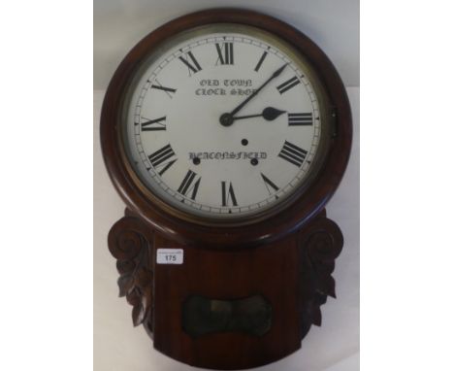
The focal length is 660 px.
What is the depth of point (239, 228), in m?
1.018
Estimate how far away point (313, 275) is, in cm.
104.5
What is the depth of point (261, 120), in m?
1.067
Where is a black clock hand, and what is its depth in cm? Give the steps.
Position in the image: (229, 117)
Edge pixels: (221, 123), (286, 64)
Span in the image = sqrt((286 - 221)**2 + (123 - 64)**2) = 88 px
Real span ~ 14.1 cm
Depth = focal length * real span / span in the image = 660 * 14.1 / 88 = 105.8 cm
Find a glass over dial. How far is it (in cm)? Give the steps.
Position in the image: (224, 123)
Edge pixels: (123, 133), (325, 114)
Span in the image = sqrt((325 - 123)**2 + (133 - 114)**2) = 203 px
Real span ~ 32.5 cm
Depth = focal length * real span / span in the image = 660 * 32.5 / 203 = 105.7 cm
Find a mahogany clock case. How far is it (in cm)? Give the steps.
Position in the image: (260, 226)
Edge pixels: (103, 143), (349, 141)
Span in the image = sqrt((349 - 103)**2 + (143 - 141)**2) = 246 px
Real span ~ 38.7 cm
Depth = focal length * real span / span in the image = 660 * 38.7 / 246 = 103.8 cm
